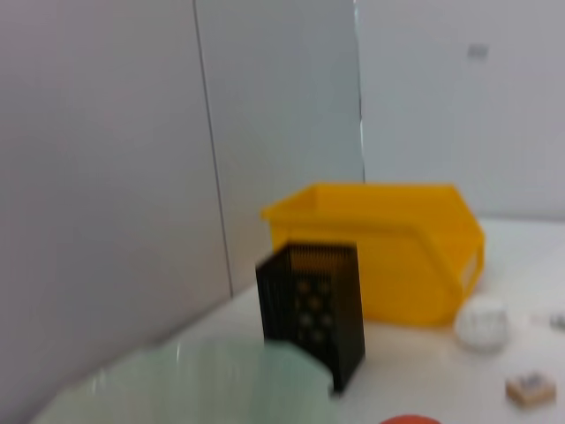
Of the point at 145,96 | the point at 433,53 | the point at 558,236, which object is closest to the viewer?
the point at 145,96

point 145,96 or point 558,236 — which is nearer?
point 145,96

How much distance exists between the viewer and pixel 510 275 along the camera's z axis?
0.67 meters

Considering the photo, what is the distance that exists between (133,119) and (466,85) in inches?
22.21

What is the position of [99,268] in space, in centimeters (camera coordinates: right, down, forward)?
(-16.9, 5.2, 51.7)

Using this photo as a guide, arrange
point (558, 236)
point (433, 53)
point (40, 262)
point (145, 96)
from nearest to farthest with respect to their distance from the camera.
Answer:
point (40, 262)
point (145, 96)
point (558, 236)
point (433, 53)

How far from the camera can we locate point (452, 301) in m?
0.53

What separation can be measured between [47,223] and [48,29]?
0.544ft

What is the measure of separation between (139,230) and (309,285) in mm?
206

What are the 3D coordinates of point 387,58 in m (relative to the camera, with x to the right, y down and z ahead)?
(0.187, -0.265, 0.917)

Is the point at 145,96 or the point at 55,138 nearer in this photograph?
the point at 55,138

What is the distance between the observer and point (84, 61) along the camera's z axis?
49.3 centimetres

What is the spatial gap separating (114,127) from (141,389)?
247mm

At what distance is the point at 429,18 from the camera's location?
868mm

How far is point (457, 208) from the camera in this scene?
2.045 ft

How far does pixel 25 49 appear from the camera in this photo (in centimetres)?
44.7

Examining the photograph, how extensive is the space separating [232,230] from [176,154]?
135 millimetres

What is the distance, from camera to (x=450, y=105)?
88.8cm

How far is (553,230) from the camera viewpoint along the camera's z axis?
0.81 m

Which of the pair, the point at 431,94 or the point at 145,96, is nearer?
the point at 145,96

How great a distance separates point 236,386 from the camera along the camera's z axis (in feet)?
1.44

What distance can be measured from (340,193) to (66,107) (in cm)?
34.7

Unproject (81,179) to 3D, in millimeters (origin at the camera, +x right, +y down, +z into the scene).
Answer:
(-179, -32, 497)
